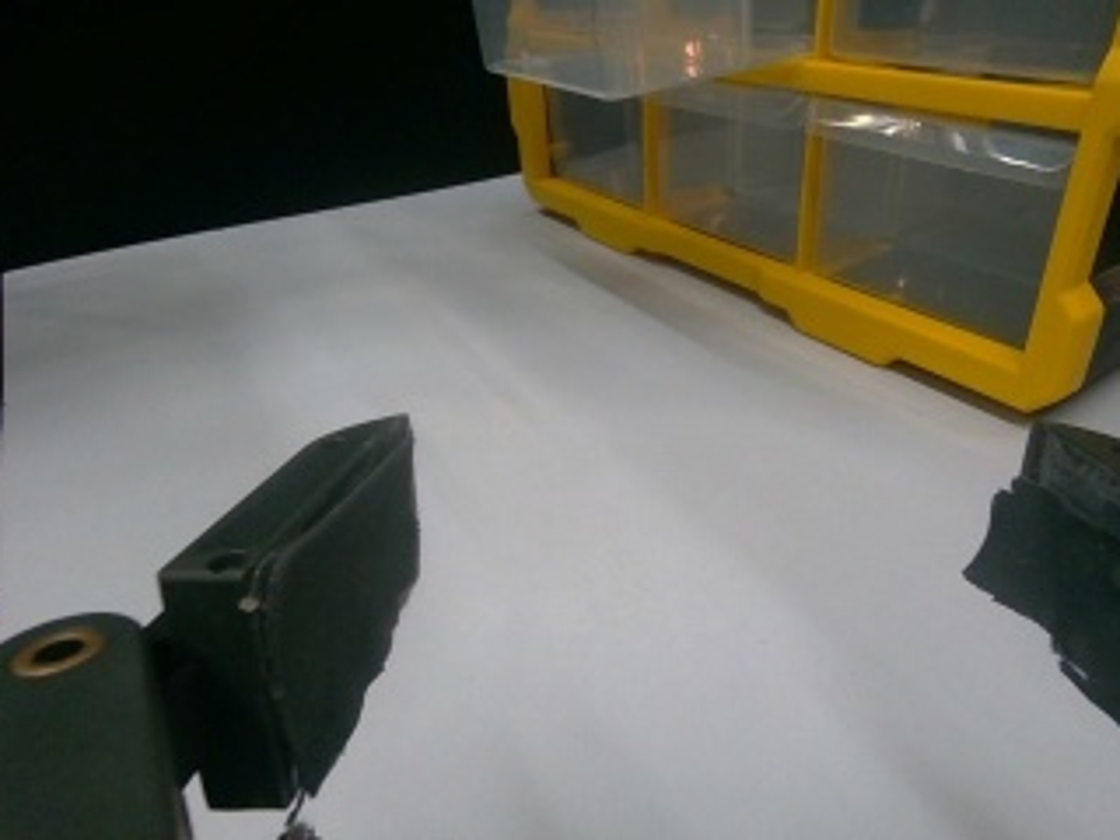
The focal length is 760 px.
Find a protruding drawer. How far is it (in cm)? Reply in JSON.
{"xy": [649, 43], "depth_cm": 28.1}
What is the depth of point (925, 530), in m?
0.246
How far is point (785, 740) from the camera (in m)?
0.184
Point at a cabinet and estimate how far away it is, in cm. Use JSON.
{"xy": [946, 351], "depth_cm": 30.5}
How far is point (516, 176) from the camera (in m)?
0.638
